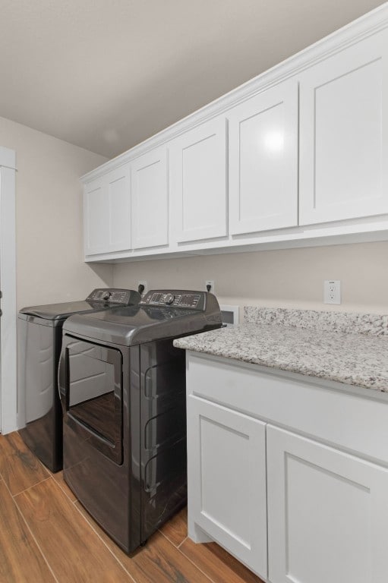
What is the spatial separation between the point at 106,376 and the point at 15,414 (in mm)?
1476

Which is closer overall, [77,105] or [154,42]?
[154,42]

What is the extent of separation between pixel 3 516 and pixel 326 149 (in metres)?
2.27

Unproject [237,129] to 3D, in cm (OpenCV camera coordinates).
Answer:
(22, -83, 145)

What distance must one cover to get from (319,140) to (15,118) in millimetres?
2204

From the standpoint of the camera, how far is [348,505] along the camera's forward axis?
812 mm

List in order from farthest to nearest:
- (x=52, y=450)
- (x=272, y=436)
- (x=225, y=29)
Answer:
(x=52, y=450)
(x=225, y=29)
(x=272, y=436)

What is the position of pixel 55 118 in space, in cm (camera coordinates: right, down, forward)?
(-105, -131, 213)

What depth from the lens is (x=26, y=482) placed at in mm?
1632

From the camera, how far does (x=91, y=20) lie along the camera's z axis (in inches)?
52.4

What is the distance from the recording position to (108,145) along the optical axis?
2547 mm

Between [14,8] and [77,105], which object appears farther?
[77,105]

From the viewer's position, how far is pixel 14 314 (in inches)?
85.9

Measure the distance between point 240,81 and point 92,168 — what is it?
1587 mm

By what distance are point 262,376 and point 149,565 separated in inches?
36.7

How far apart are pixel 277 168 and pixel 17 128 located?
6.86ft

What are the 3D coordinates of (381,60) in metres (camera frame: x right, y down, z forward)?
(0.69, -0.85, 1.04)

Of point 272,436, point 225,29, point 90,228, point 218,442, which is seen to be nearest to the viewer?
point 272,436

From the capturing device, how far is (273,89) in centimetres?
131

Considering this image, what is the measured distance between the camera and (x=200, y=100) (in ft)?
6.23

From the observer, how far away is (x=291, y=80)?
4.12 feet

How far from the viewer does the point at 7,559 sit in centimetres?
117

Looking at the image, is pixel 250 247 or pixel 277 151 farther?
pixel 250 247
